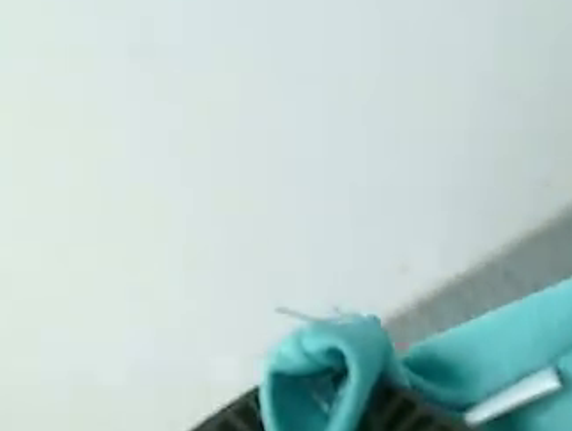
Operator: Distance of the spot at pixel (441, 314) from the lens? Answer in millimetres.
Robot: Around 574 mm.
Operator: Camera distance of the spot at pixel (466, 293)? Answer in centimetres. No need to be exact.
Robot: Around 58 cm.
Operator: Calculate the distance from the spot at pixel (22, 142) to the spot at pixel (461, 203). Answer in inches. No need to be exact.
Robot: Around 12 in.
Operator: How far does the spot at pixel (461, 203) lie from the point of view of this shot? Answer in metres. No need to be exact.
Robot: Around 0.59 m.
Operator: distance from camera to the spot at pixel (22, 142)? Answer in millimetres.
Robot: Around 540 mm.
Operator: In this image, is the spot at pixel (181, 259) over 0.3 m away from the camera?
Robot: Yes.
